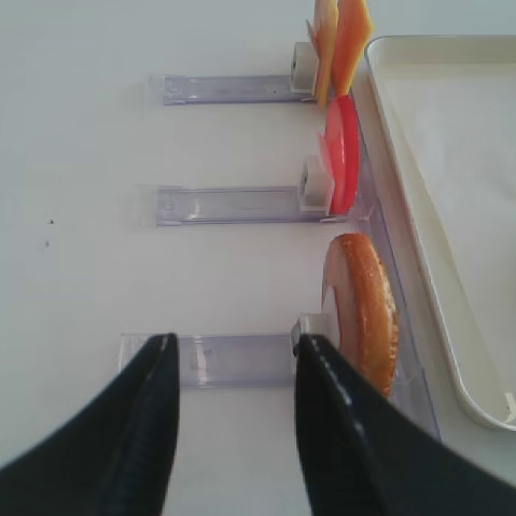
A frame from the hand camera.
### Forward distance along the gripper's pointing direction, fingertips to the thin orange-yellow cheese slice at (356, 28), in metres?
Roughly 0.331 m.

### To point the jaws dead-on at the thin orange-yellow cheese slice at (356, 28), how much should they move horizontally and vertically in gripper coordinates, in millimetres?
It's 96 mm right and 69 mm up in the gripper's frame.

